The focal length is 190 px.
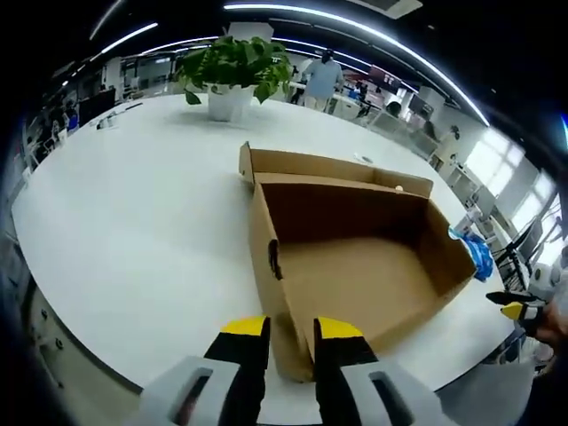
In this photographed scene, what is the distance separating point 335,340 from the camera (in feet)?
0.26

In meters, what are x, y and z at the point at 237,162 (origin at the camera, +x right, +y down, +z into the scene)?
(-0.106, -0.133, 0.337)

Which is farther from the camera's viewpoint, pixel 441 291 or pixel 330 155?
pixel 330 155

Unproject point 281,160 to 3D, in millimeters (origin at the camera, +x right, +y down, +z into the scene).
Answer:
(-17, -116, 291)

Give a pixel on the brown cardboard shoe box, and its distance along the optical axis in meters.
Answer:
(355,275), 0.225 meters

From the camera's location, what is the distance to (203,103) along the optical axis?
0.63 m

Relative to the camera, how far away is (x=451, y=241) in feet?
0.72

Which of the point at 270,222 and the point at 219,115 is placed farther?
the point at 219,115

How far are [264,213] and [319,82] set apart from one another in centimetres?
275.6

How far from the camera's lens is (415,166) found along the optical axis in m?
0.73

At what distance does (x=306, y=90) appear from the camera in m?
2.12

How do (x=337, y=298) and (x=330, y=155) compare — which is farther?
(x=330, y=155)

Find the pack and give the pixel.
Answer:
(482, 256)

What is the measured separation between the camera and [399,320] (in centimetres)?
18.9

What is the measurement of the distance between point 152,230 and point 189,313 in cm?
12.6

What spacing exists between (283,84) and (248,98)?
12.4cm

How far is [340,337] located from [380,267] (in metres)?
0.19

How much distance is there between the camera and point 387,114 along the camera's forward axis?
6.276ft

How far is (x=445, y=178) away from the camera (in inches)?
104.97

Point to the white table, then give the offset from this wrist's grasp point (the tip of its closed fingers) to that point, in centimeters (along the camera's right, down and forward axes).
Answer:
(133, 204), offset (-24.5, -9.2, 8.8)

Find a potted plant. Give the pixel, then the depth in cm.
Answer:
(232, 76), 34.5 cm
